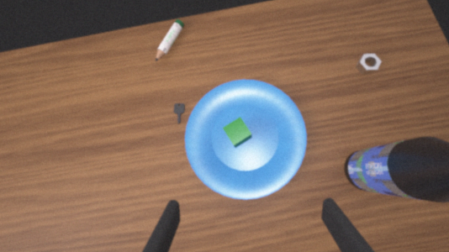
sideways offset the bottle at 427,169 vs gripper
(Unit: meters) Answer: right: 0.169
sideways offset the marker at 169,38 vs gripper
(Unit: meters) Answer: left: 0.143
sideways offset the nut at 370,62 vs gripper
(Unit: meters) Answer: right: 0.243
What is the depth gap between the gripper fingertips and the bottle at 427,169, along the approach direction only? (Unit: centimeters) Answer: 5.5
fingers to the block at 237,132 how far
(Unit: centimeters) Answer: 19.8
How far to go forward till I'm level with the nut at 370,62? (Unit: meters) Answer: 0.269
